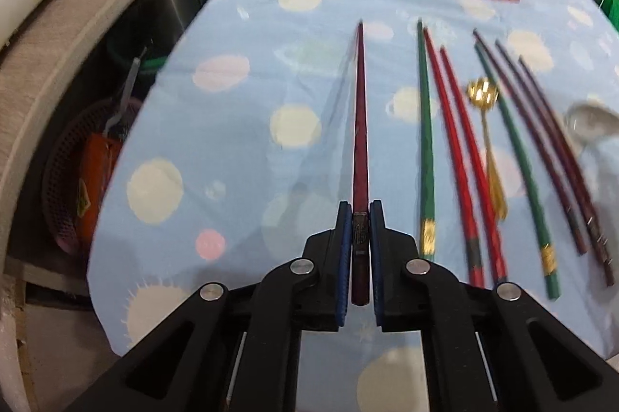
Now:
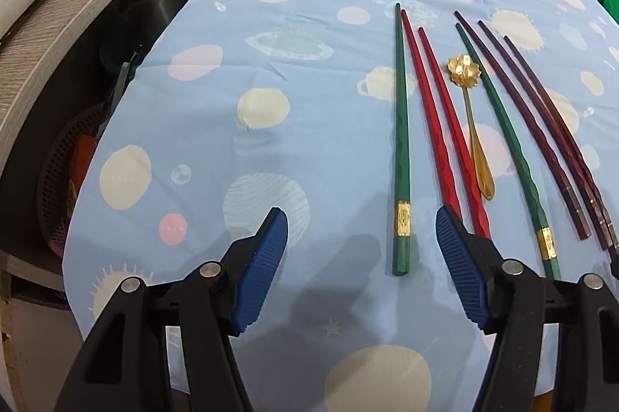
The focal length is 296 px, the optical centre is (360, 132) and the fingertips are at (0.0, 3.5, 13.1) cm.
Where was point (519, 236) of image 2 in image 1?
[525, 252]
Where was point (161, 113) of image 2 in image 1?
[189, 125]
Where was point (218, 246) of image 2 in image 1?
[260, 261]
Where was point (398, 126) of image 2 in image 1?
[423, 149]
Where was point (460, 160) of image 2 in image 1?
[478, 182]
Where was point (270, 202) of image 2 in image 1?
[306, 220]
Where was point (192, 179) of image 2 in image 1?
[227, 196]
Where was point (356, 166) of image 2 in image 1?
[385, 186]
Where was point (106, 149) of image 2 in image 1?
[132, 160]
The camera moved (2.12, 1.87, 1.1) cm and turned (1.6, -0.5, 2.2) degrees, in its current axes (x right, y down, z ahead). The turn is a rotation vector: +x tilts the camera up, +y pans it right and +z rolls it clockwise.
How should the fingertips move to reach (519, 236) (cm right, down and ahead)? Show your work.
In image 1: (525, 252)
Lens distortion: too large to triangulate
Depth ≈ 15.1 cm
Right of the camera ≈ 9.5 cm
Down from the camera ≈ 6.2 cm
Offset = (right, down, depth) − fingertips = (9.5, 6.2, 15.1) − (0.0, 3.5, 13.1) = (9.5, 2.7, 2.0) cm
Between the fingers? no
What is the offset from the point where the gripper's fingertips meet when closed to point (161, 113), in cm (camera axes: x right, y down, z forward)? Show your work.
In image 1: (189, 125)
Lens distortion: too large to triangulate
Depth ≈ 17.8 cm
Right of the camera ≈ -14.3 cm
Down from the camera ≈ -1.4 cm
Offset = (right, down, depth) − fingertips = (-14.3, -1.4, 17.8) − (0.0, 3.5, 13.1) = (-14.3, -4.9, 4.7) cm
Between the fingers? no
